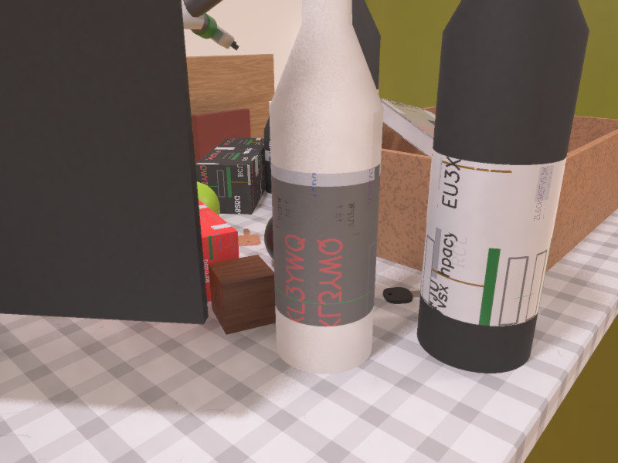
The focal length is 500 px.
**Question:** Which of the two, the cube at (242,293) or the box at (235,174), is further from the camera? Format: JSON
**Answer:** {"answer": "box"}

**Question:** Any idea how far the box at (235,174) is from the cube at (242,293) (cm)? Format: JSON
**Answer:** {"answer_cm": 30.4}

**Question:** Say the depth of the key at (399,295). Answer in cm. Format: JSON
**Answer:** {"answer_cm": 47.2}

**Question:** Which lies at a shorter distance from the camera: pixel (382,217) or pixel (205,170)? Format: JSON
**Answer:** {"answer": "pixel (382,217)"}

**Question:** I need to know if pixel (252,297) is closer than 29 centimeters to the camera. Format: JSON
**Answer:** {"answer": false}

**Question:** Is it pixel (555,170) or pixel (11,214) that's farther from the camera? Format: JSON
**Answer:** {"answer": "pixel (555,170)"}

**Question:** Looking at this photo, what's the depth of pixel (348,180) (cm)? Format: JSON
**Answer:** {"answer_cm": 31.8}

